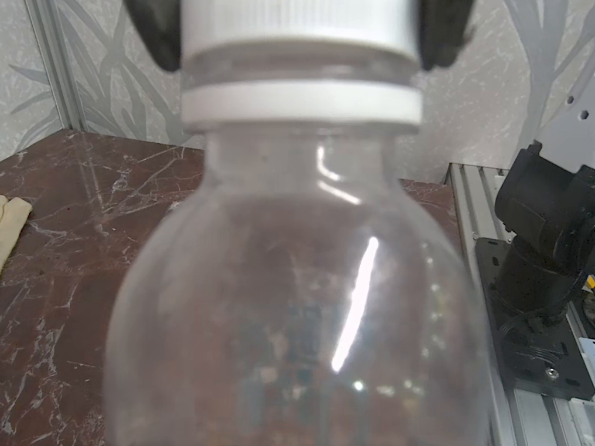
Input: How far back from the lens is the point at (52, 119), in inches?
Output: 30.1 in
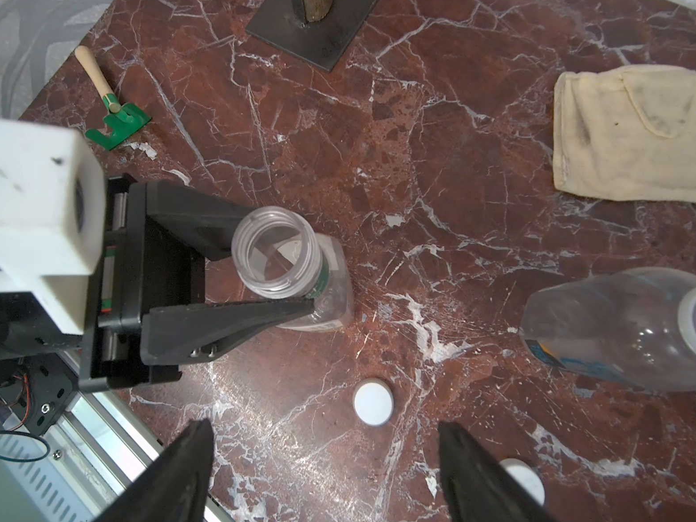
Input: How far back from the lens is the point at (265, 119), in inches?
Output: 15.0 in
